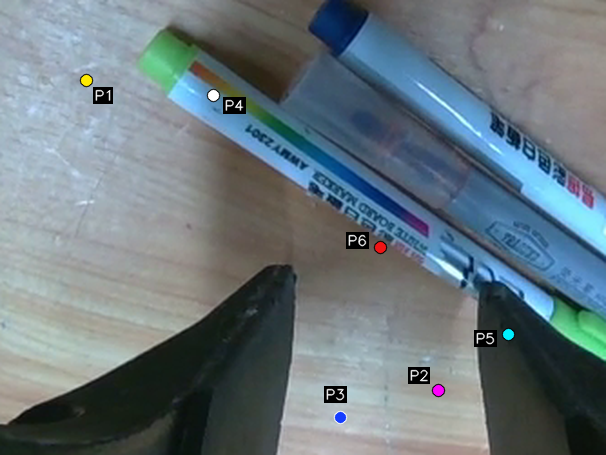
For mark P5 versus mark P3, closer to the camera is mark P5.
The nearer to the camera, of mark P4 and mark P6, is mark P4.
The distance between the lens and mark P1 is 5.5 in.
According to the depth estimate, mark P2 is 6.6 in from the camera.
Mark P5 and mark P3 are 2.8 in apart.
